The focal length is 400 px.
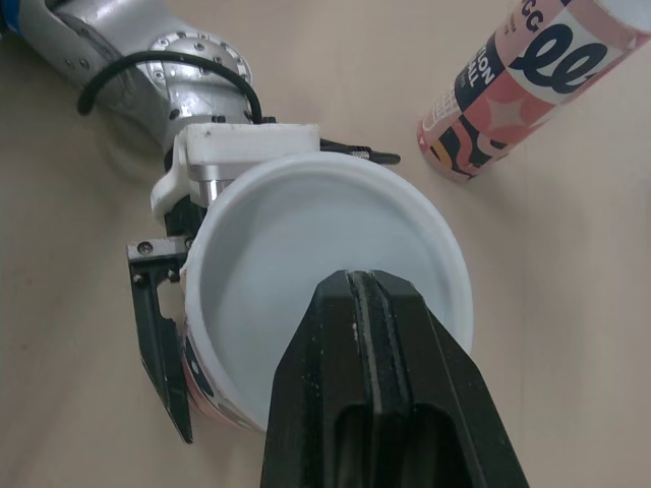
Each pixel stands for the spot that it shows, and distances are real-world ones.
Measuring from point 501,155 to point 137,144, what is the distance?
251mm

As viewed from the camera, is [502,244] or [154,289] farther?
[502,244]

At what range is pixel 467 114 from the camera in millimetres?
273

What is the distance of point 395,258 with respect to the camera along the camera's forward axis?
0.107 metres

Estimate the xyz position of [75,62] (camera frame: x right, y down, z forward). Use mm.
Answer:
(-135, -98, 216)

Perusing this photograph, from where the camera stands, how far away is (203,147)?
0.148 meters

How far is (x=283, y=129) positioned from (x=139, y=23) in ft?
0.388

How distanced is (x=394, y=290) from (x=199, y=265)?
4.6cm

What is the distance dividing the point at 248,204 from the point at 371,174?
0.031 m

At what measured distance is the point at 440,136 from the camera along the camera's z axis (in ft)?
0.984

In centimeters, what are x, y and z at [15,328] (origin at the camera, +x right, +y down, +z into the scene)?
(-14.9, 4.1, 19.3)

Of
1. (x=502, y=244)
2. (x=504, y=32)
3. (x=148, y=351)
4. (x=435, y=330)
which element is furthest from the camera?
(x=502, y=244)

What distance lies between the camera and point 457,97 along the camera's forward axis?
0.905 feet

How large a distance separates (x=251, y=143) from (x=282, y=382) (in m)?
0.109

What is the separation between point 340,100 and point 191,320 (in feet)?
0.838

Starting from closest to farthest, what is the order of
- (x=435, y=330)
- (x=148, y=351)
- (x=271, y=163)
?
1. (x=435, y=330)
2. (x=271, y=163)
3. (x=148, y=351)

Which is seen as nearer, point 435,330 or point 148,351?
point 435,330

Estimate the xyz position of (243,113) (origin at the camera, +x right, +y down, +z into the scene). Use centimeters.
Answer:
(-4.5, -7.3, 22.5)

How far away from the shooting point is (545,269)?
0.319 meters

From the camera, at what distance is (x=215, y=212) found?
0.094 m

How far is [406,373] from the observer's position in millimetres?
61

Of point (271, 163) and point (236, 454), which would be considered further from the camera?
point (236, 454)

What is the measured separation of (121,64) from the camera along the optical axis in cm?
20.0
